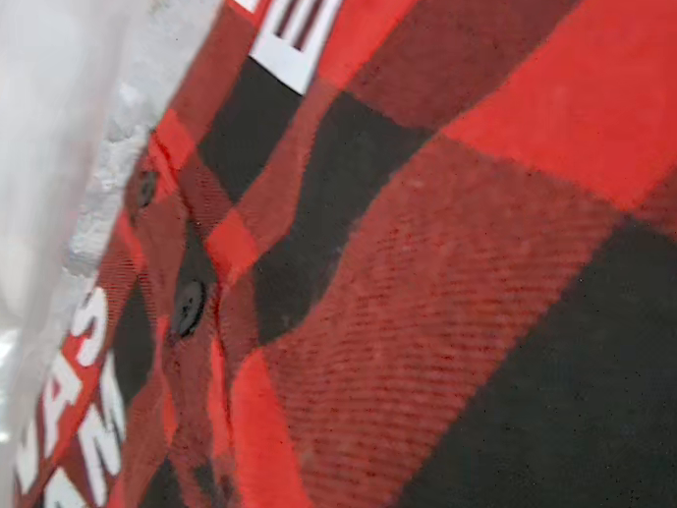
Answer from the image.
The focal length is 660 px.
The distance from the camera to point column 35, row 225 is 32.9 centimetres.
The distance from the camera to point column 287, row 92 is 17.1 centimetres.
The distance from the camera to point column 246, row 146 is 17.9 centimetres.
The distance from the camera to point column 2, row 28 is 40.9 centimetres.
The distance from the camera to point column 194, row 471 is 15.1 centimetres.
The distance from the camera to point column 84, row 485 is 20.5 centimetres.
